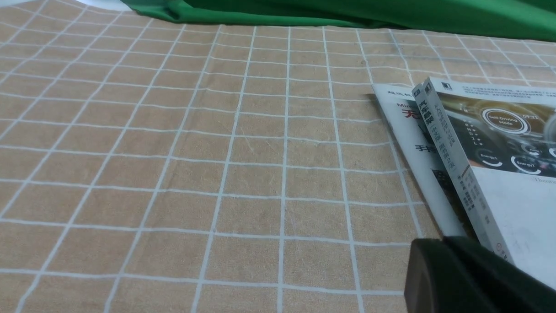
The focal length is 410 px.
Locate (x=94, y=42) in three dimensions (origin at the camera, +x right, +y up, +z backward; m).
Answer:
(-0.248, 0.155, -0.570)

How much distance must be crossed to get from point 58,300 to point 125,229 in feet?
0.210

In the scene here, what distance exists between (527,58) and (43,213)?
0.589 metres

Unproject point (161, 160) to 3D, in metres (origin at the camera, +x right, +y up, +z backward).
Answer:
(-0.103, -0.004, -0.370)

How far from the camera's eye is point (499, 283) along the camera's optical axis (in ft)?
0.277

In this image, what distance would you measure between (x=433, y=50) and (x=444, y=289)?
0.538 m

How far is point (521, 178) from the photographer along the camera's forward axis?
30.3cm

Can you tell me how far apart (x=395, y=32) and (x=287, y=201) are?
396mm

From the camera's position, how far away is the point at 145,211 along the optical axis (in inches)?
12.58

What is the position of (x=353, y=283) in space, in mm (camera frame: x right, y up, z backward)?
(49, -83, -269)

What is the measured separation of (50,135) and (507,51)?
568mm

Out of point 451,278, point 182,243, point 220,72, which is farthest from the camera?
point 220,72

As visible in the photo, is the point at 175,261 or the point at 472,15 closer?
the point at 175,261

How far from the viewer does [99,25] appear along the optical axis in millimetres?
618

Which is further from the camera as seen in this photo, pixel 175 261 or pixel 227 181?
pixel 227 181

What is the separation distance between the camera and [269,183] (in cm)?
34.7

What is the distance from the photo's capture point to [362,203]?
33.0cm

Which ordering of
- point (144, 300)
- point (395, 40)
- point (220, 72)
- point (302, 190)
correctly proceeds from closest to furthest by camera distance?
point (144, 300), point (302, 190), point (220, 72), point (395, 40)

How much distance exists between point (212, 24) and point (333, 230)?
0.440 metres

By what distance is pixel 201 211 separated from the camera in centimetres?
32.0

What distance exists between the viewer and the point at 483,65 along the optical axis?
534 millimetres

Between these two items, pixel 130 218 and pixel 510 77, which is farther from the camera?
pixel 510 77

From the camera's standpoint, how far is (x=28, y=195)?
1.090 feet
